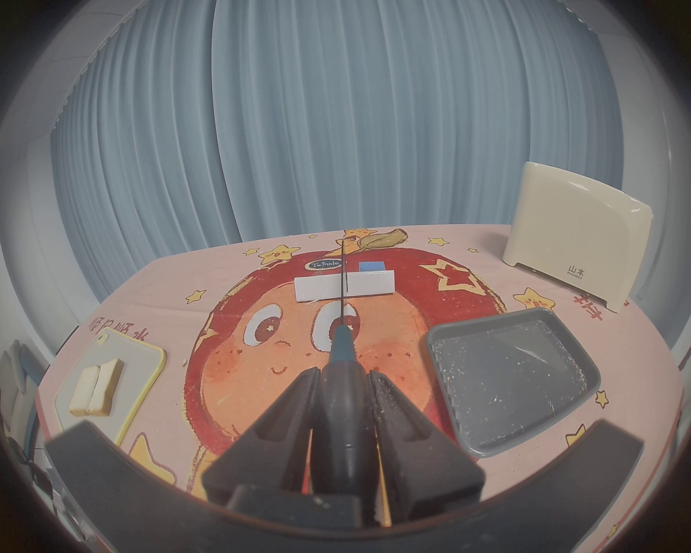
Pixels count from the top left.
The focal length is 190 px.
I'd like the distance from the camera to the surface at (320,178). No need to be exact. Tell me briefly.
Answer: About 81 centimetres.
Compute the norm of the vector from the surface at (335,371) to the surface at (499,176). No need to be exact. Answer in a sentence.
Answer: It comes to 119 centimetres.
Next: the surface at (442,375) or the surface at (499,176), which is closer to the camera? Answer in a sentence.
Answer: The surface at (442,375) is closer.
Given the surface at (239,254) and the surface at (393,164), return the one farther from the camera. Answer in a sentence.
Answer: The surface at (393,164) is deeper.
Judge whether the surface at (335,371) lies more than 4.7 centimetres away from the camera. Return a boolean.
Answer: true
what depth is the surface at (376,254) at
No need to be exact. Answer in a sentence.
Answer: It's 31 centimetres away.
